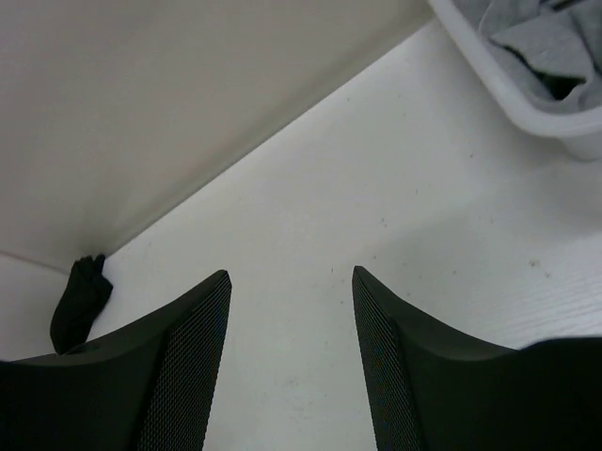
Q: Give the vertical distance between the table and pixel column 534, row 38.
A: roughly 74mm
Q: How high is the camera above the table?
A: roughly 318mm
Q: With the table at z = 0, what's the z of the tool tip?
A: roughly 211mm
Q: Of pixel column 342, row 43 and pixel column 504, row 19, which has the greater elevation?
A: pixel column 504, row 19
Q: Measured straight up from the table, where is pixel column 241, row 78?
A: roughly 92mm
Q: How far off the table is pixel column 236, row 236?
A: roughly 0mm
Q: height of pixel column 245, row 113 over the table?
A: roughly 43mm
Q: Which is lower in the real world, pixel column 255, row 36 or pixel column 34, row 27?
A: pixel column 255, row 36
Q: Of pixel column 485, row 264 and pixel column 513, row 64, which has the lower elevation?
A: pixel column 485, row 264
